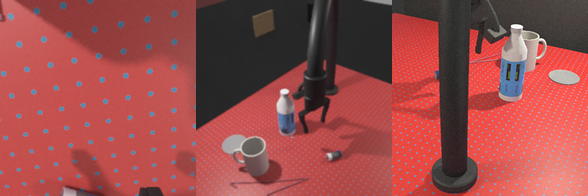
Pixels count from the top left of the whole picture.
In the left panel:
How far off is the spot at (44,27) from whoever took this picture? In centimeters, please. 17 cm
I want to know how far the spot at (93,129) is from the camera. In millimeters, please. 200 mm
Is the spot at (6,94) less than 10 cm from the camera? nope
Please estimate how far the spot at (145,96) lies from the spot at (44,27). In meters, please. 0.09 m
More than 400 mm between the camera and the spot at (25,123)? nope
